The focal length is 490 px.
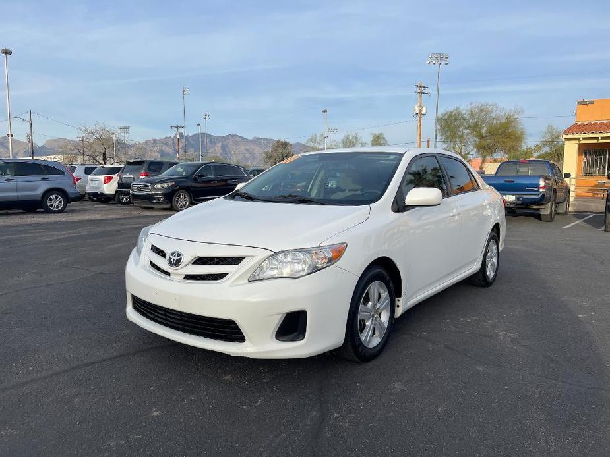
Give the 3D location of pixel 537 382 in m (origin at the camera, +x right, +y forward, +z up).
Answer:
(1.55, 3.25, -1.03)

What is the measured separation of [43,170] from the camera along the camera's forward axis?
47.6 feet

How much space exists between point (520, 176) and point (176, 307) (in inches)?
480

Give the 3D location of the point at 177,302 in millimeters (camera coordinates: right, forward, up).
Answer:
(-813, 3105, -472)

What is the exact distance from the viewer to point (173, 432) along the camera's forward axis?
2.64 m

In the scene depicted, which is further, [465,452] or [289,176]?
[289,176]

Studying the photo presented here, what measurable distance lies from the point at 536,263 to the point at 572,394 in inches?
181

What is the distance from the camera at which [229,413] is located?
9.30 feet

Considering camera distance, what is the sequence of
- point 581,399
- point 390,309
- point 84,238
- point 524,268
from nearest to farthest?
point 581,399 < point 390,309 < point 524,268 < point 84,238

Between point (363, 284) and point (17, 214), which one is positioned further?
point (17, 214)

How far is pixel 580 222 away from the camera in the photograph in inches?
539

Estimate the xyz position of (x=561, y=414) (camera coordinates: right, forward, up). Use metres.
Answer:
(1.50, 2.85, -1.09)

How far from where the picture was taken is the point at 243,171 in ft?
59.1

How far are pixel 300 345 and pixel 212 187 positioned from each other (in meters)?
14.2

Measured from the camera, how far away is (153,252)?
3.45 m

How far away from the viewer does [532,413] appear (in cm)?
286

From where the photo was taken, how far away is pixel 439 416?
2824 millimetres

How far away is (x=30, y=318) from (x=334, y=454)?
3388mm

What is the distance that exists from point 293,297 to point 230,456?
0.93 metres

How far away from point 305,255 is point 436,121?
52.0 m

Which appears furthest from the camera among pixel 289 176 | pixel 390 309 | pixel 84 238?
pixel 84 238

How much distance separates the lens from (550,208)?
13.6 m
